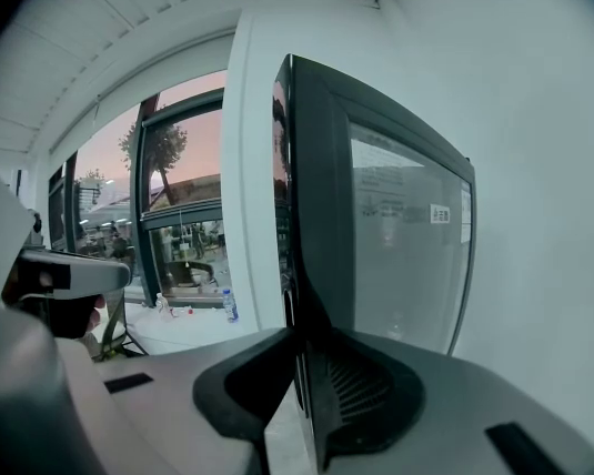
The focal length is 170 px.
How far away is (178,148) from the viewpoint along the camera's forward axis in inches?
41.30

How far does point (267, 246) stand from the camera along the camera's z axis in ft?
2.492

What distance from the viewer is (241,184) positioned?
0.740 m

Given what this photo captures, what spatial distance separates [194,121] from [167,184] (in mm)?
502

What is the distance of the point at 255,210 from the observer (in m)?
0.750

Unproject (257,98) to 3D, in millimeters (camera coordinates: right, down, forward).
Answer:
(-207, -682, 695)

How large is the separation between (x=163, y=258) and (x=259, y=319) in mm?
1005

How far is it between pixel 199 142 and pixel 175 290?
114.5 centimetres

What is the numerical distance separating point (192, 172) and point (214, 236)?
48.3 centimetres

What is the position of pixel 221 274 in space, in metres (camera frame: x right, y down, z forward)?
(-0.543, 0.259, 1.140)

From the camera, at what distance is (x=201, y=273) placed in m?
1.159

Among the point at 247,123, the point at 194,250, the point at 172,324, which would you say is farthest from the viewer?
the point at 194,250

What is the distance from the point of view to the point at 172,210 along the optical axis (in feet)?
3.357

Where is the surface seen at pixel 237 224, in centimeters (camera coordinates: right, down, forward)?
(-27.1, -5.9, 74.5)

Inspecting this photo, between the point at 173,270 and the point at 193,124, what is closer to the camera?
the point at 193,124

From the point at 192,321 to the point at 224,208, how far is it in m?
0.760

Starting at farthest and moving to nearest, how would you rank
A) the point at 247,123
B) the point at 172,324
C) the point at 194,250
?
the point at 194,250 → the point at 172,324 → the point at 247,123

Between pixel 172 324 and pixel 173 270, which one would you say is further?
pixel 173 270

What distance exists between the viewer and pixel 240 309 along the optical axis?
78.7 centimetres

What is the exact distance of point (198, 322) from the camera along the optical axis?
90.8 centimetres

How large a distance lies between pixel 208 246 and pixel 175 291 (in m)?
0.537

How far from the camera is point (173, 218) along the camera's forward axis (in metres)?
1.028

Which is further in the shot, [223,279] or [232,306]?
[223,279]
